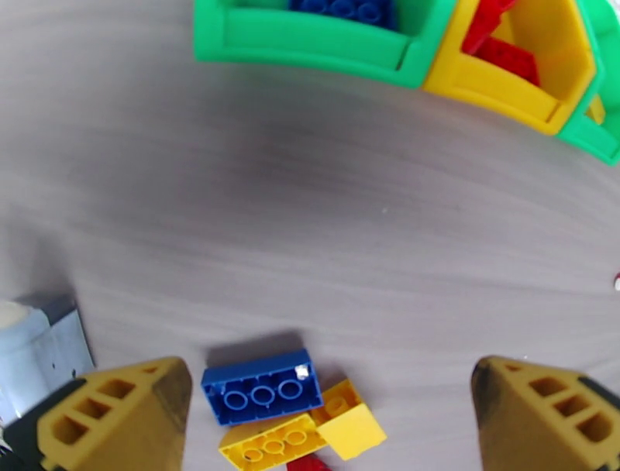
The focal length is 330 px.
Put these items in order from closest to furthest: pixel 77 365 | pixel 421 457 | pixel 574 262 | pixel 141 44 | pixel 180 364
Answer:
pixel 180 364 < pixel 77 365 < pixel 141 44 < pixel 421 457 < pixel 574 262

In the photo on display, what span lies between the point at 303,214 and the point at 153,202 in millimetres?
85

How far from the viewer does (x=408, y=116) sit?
0.190 meters

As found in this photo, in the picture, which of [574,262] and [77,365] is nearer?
[77,365]

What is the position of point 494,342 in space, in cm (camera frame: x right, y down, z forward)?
(13.4, 9.2, 21.5)

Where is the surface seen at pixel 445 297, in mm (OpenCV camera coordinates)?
(81, 47, 201)

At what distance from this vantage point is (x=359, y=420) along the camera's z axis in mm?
160

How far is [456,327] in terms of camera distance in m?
0.205

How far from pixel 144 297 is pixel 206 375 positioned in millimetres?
56

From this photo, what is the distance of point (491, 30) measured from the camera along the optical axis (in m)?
0.173

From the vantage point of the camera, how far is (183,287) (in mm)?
166

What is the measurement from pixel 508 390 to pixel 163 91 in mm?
209

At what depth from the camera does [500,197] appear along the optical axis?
20.8 cm

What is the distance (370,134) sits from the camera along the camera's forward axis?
0.185 meters

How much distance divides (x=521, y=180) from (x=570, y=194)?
0.076 m

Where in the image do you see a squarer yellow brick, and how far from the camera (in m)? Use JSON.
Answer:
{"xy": [349, 424], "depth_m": 0.159}

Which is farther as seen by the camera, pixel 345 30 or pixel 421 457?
pixel 421 457

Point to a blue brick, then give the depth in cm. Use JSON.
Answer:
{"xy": [261, 385], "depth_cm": 15.5}

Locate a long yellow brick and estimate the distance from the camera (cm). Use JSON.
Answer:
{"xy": [271, 446], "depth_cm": 16.2}

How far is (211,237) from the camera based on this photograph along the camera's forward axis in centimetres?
16.8
